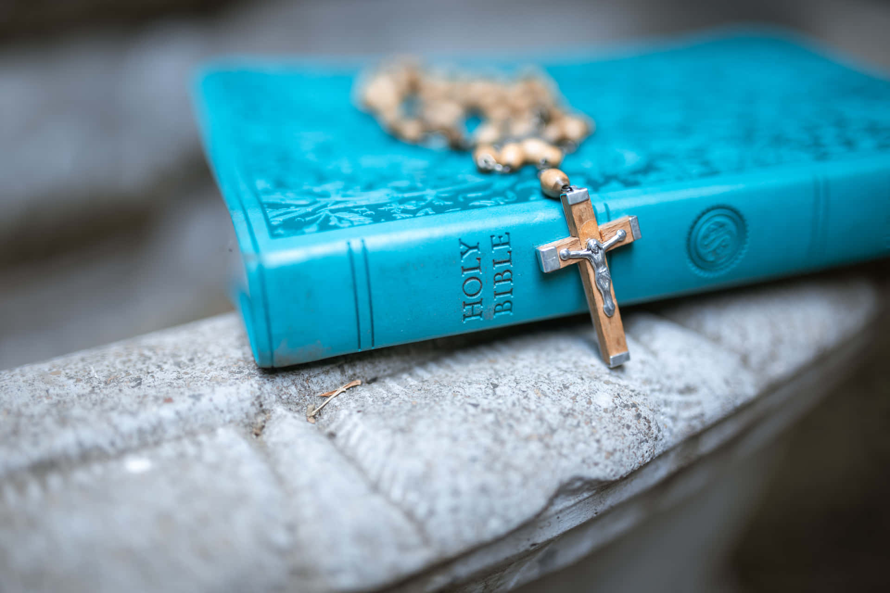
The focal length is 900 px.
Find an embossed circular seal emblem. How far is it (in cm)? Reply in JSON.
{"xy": [716, 240], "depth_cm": 23.8}
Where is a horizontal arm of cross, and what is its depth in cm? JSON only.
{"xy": [576, 244], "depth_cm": 22.3}
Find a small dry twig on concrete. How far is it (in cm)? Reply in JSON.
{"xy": [329, 397], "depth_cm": 22.2}
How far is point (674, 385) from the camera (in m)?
0.234
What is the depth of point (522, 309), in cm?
22.8
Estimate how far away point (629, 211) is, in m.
0.231
